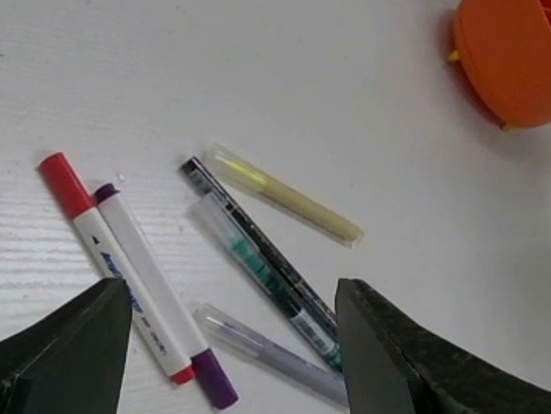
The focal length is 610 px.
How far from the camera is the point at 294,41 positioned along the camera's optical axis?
1.417 feet

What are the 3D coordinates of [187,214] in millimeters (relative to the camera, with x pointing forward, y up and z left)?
(320, -4, 47)

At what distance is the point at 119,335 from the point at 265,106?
268 mm

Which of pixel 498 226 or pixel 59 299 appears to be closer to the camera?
pixel 59 299

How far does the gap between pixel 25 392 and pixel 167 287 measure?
212 millimetres

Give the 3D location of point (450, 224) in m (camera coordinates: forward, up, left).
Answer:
(0.479, -0.014, -0.136)

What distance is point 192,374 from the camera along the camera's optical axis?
28.4 cm

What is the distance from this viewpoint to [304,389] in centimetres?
33.0

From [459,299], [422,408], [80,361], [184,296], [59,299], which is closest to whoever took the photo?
[422,408]

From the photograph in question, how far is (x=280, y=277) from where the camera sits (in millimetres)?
341

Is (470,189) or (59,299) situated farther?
(470,189)

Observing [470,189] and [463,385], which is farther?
[470,189]

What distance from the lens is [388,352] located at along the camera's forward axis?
9.5cm

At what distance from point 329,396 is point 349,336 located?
22.1 cm

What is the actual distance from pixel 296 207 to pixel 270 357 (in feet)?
0.310

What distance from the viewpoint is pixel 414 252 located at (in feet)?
1.431

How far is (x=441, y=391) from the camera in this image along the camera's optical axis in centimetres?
7.8

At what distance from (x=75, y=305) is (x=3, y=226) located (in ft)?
0.513

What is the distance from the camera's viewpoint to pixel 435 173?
489mm

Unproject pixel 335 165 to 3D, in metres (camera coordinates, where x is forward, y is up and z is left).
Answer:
(0.413, 0.027, -0.040)

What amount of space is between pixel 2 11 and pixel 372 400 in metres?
0.271

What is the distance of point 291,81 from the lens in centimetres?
41.4

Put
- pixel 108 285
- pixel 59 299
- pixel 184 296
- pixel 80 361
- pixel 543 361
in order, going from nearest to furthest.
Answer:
pixel 80 361 → pixel 108 285 → pixel 59 299 → pixel 184 296 → pixel 543 361
